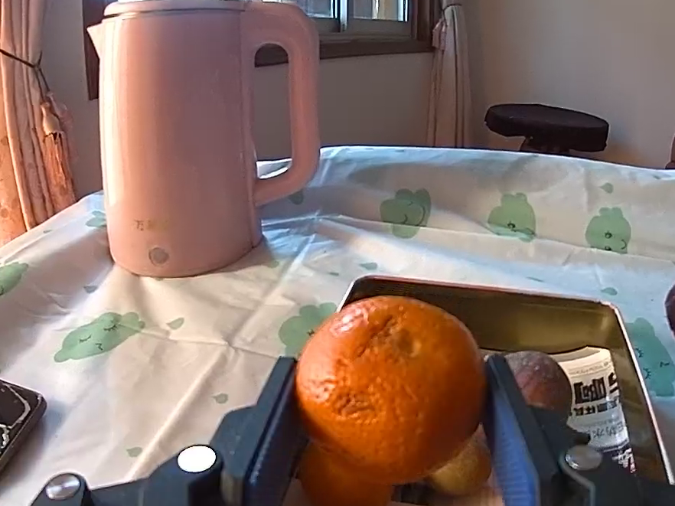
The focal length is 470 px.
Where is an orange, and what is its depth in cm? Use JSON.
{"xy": [389, 381], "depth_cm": 9.5}
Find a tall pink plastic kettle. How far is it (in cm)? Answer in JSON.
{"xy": [176, 63], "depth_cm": 28.7}
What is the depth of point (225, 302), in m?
0.31
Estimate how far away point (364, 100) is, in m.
1.85
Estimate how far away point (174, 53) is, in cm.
28.2
